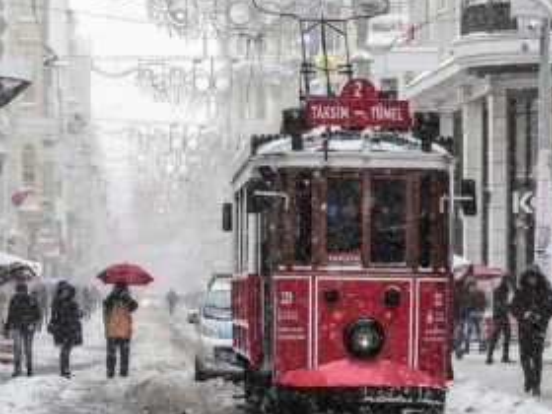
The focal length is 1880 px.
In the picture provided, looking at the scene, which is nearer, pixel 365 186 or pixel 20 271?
pixel 365 186

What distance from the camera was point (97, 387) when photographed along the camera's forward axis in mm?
28808

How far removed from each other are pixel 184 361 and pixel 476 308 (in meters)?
6.70

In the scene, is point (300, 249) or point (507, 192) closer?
point (300, 249)

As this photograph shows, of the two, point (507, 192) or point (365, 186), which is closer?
point (365, 186)

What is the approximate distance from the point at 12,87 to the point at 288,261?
1315 centimetres

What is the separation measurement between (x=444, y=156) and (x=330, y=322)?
204 cm

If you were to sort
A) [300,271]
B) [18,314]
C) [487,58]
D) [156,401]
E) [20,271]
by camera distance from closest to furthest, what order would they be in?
[300,271]
[156,401]
[18,314]
[20,271]
[487,58]

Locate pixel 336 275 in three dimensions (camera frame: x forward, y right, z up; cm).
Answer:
(1875, 60, -68)

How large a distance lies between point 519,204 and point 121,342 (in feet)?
64.1

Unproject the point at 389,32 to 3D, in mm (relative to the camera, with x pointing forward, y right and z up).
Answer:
(64149, 3856, 5945)

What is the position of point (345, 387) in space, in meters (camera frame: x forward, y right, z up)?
(18.39, 0.68, -1.76)

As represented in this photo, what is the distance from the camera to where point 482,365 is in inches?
1371

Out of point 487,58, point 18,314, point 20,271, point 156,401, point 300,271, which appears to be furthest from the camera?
point 487,58

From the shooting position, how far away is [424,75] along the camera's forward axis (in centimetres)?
5341

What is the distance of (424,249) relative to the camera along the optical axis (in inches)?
744

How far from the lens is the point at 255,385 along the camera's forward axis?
22578 mm

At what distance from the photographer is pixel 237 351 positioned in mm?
23053

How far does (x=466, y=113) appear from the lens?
50.7m

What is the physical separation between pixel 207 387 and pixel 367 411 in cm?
796

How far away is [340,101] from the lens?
63.8 ft

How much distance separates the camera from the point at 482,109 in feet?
164

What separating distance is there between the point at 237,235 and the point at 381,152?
13.8ft
